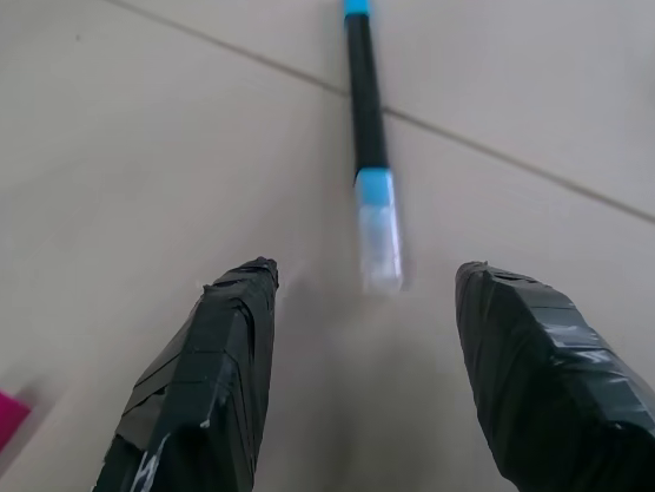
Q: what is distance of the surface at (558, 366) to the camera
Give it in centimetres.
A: About 6.3 cm.
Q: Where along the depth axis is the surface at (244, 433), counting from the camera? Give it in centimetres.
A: Around 6.9 cm.
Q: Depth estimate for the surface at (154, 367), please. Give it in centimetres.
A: It's roughly 6.6 cm from the lens.
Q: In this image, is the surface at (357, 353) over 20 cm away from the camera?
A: No.
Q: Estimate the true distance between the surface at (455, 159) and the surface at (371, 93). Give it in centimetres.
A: Somewhere around 3.4 cm.
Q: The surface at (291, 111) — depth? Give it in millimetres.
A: Looks like 158 mm.
